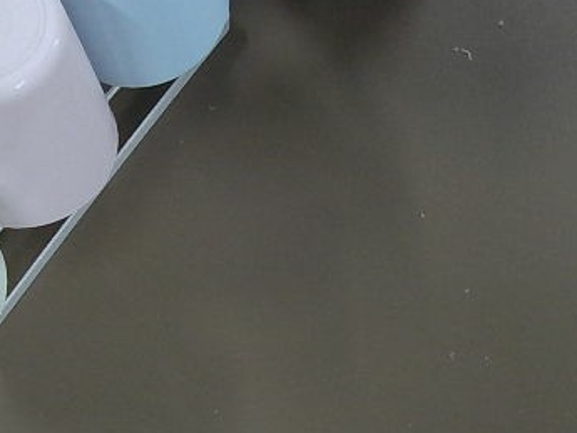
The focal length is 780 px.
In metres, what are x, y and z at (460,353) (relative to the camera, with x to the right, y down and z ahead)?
(0.089, 0.071, 0.401)

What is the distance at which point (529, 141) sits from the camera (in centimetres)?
42.2

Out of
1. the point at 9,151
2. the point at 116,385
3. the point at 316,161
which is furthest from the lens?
the point at 316,161

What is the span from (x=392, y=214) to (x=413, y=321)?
2.24 inches

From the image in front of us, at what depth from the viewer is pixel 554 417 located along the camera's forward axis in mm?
399

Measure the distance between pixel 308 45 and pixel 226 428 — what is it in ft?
0.68

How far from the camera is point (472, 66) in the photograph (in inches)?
16.79

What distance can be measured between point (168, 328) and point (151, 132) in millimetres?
103

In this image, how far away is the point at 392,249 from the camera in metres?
0.41

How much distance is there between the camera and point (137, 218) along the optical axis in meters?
0.40

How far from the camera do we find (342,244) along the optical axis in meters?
0.41

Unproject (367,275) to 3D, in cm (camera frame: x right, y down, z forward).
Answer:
(4.1, 3.1, 40.4)

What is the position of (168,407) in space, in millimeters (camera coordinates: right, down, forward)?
(-61, 96, 387)

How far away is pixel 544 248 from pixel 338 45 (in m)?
0.15

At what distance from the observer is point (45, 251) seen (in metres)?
0.38

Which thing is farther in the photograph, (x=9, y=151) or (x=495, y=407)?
(x=495, y=407)

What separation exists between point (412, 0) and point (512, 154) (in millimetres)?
99

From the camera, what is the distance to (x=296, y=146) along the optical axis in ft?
1.35

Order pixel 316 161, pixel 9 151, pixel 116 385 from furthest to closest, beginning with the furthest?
pixel 316 161 → pixel 116 385 → pixel 9 151

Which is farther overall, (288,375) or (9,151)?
(288,375)

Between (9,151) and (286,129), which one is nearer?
(9,151)

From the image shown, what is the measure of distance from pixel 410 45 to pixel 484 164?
75 millimetres

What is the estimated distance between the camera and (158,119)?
410 millimetres
